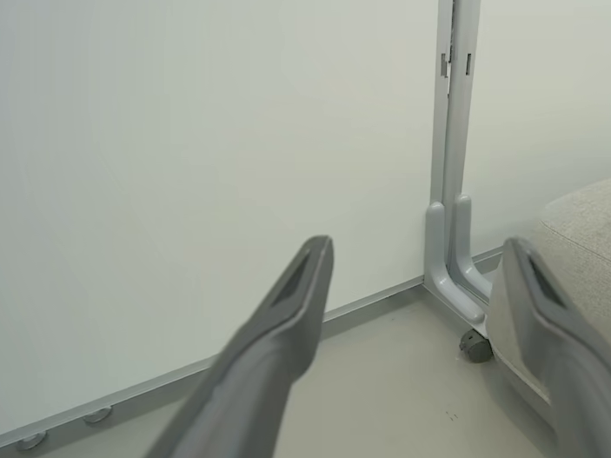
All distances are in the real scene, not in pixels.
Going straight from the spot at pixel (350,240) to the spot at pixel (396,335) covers 21.1 cm.
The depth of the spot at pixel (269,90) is 55.2 cm.
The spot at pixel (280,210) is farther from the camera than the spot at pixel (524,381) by 11.5 cm.
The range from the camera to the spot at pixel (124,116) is 50.7 cm.
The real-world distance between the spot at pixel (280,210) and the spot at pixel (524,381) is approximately 40.5 cm.
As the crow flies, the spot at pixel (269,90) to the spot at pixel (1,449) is 61.9 cm.
